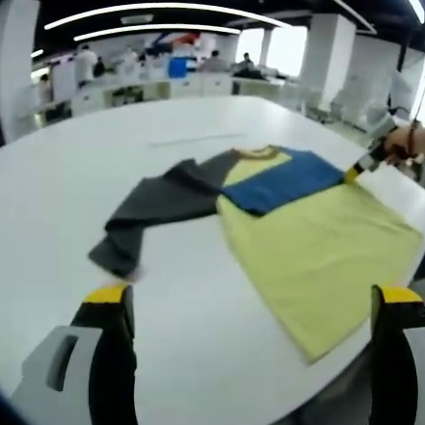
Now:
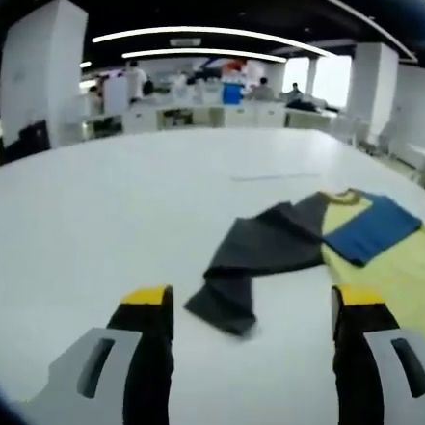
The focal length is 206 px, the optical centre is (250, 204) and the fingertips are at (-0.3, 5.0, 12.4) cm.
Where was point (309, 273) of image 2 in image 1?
[201, 222]
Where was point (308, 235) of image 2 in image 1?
[207, 188]
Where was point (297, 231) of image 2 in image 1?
[195, 185]
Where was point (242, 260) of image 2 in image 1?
[136, 213]
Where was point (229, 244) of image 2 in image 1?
[130, 200]
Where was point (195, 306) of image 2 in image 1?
[95, 255]
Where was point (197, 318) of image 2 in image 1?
[95, 265]
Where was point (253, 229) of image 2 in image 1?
[155, 186]
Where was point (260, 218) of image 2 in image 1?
[164, 175]
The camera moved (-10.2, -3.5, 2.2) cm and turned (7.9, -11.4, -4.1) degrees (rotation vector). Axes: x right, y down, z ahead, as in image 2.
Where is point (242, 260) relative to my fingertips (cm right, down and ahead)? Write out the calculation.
Match in image 1: (136, 213)
Lens distortion: too large to triangulate
Depth by eye ≈ 27.5 cm
Right of the camera ≈ -1.2 cm
Down from the camera ≈ 7.8 cm
Offset = (right, down, depth) - fingertips = (-1.2, 7.8, 27.5) - (-0.3, 5.0, 12.4) = (-0.9, 2.8, 15.1) cm
Between the fingers? no
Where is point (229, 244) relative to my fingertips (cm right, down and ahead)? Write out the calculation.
Match in image 1: (130, 200)
Lens distortion: too large to triangulate
Depth by eye ≈ 30.1 cm
Right of the camera ≈ -3.1 cm
Down from the camera ≈ 6.0 cm
Offset = (right, down, depth) - fingertips = (-3.1, 6.0, 30.1) - (-0.3, 5.0, 12.4) = (-2.8, 1.0, 17.7) cm
Between the fingers? no
